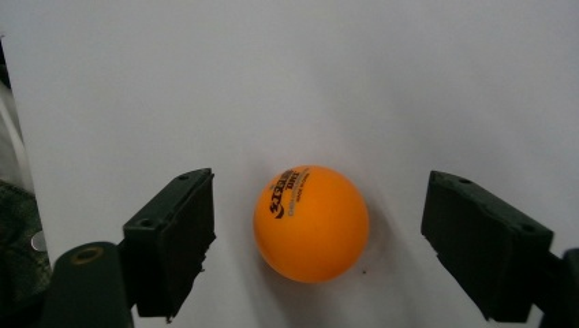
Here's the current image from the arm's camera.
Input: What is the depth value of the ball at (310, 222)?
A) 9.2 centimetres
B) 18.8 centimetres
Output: A) 9.2 centimetres
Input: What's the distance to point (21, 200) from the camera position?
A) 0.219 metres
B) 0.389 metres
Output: A) 0.219 metres
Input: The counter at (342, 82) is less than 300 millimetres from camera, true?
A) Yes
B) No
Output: A) Yes
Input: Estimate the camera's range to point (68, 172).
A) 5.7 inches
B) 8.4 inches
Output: A) 5.7 inches
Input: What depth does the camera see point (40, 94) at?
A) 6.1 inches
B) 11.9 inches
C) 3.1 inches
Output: A) 6.1 inches
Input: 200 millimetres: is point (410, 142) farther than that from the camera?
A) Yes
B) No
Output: B) No
